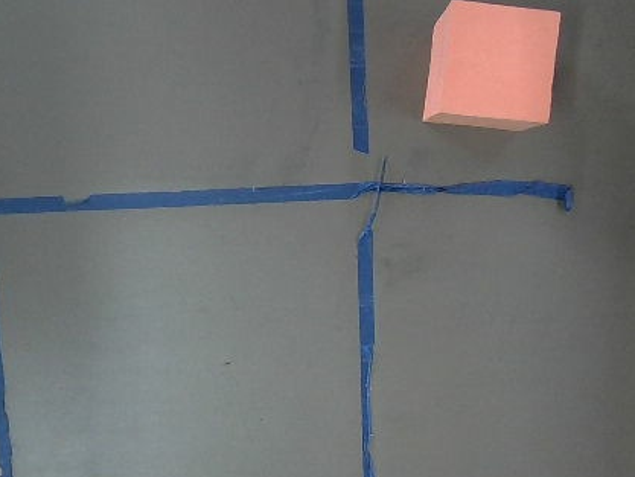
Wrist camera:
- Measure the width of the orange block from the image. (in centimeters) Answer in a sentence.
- Side to side, the width of the orange block is about 6.9cm.
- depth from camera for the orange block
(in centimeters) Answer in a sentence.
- The range from the camera to the orange block is 38.1cm.
